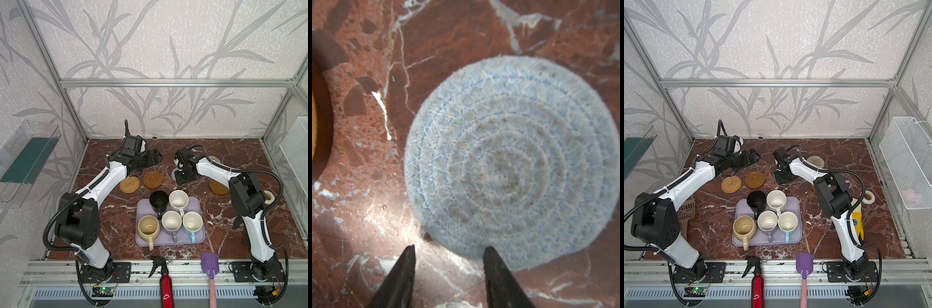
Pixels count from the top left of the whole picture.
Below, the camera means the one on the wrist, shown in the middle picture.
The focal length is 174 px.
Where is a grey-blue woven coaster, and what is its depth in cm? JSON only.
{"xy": [514, 165], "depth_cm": 8.8}
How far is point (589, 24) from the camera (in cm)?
8.1
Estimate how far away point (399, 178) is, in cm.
10.4
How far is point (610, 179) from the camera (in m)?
0.085
